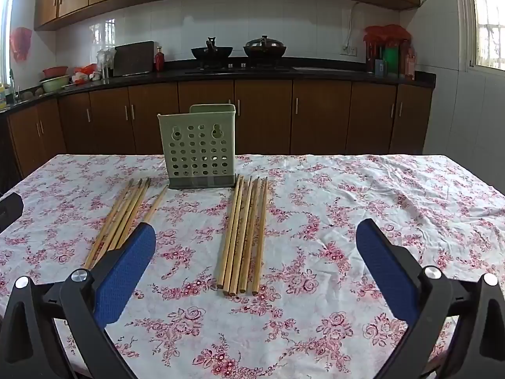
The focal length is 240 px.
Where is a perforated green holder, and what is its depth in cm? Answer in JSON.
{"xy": [199, 138], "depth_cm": 40.6}
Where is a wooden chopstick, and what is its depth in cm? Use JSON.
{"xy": [264, 202], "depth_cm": 39.5}
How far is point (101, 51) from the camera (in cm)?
179.3
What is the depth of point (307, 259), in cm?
27.9
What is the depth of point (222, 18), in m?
1.849
